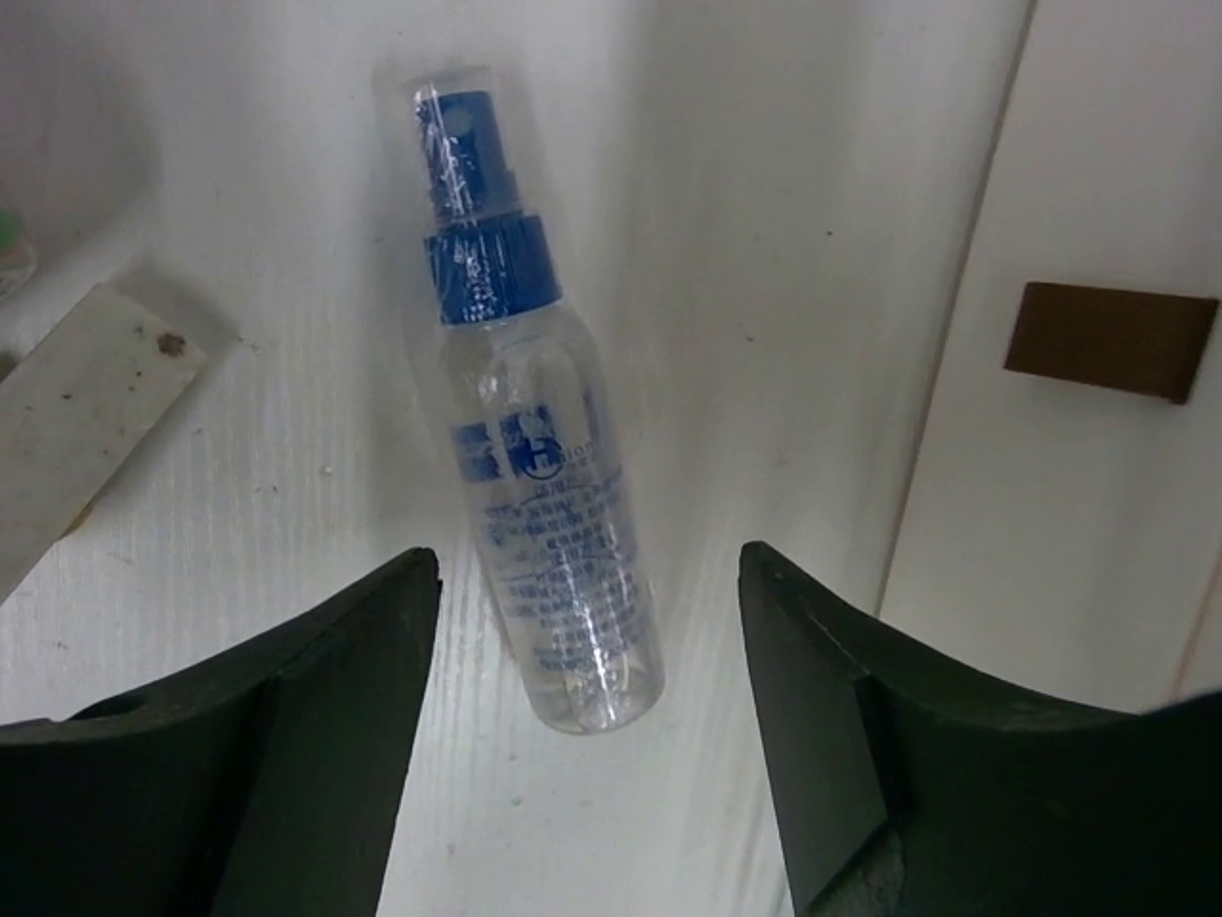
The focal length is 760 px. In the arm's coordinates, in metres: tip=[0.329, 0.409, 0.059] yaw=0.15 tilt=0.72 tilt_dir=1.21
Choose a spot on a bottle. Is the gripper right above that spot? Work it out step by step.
Bottle: pixel (531, 434)
Going straight down, the gripper lands at: (565, 539)
Error right in the picture ≈ -0.006 m
Error up in the picture ≈ 0.024 m
Picture right, in the arm's axes = (cos(yaw), sin(yaw)) = (cos(0.15), sin(0.15)) = (0.989, 0.149)
Picture up, in the arm's axes = (-sin(yaw), cos(yaw)) = (-0.149, 0.989)
Move = error right × picture right + error up × picture up = -0.006 × (0.989, 0.149) + 0.024 × (-0.149, 0.989) = (-0.010, 0.023) m
Target = tip + move = (0.329, 0.409) + (-0.010, 0.023) = (0.319, 0.432) m
Length of the move = √((-0.010)² + 0.023²) = 0.025 m
Lined up (within 0.02 m)? 0.025 ≥ 0.02, so no
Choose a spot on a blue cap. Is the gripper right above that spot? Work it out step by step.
Blue cap: pixel (489, 258)
Going straight down, the gripper lands at: (565, 539)
Error right in the picture ≈ -0.015 m
Error up in the picture ≈ 0.058 m
Picture right, in the arm's axes = (cos(yaw), sin(yaw)) = (cos(0.15), sin(0.15)) = (0.989, 0.149)
Picture up, in the arm's axes = (-sin(yaw), cos(yaw)) = (-0.149, 0.989)
Move = error right × picture right + error up × picture up = -0.015 × (0.989, 0.149) + 0.058 × (-0.149, 0.989) = (-0.023, 0.055) m
Target = tip + move = (0.329, 0.409) + (-0.023, 0.055) = (0.306, 0.464) m
Length of the move = √((-0.023)² + 0.055²) = 0.060 m
Lined up (within 0.02 m)? 0.060 ≥ 0.02, so no
